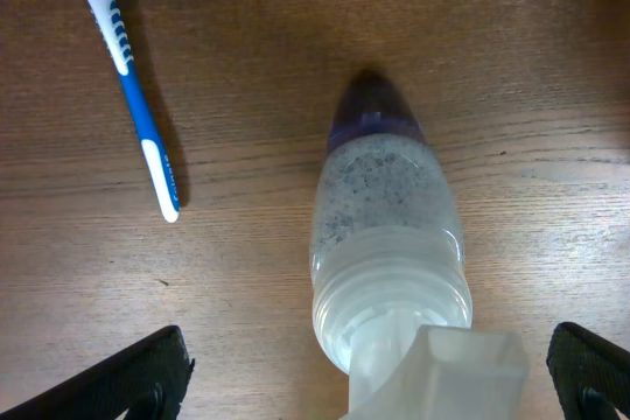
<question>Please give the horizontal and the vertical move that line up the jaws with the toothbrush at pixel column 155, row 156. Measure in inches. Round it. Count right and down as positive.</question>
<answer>[-4, -1]</answer>
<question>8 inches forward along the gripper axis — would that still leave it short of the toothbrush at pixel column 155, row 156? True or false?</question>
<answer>False</answer>
